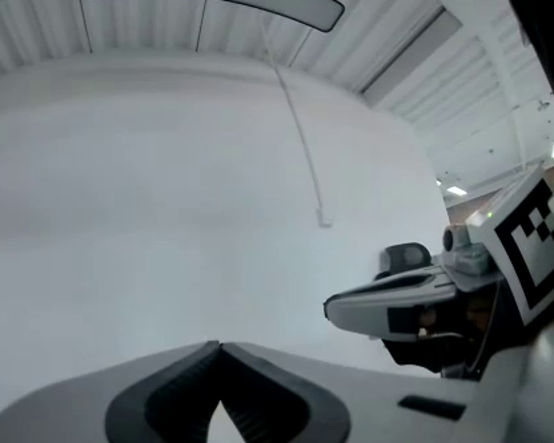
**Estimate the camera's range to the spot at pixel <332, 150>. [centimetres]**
~134 cm.

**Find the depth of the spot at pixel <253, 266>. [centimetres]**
~84 cm.

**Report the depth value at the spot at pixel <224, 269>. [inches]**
~30 in.

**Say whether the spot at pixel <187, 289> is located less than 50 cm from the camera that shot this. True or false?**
False.

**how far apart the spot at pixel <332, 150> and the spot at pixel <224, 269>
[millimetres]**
~1048 mm.

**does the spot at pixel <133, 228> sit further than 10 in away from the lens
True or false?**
True.

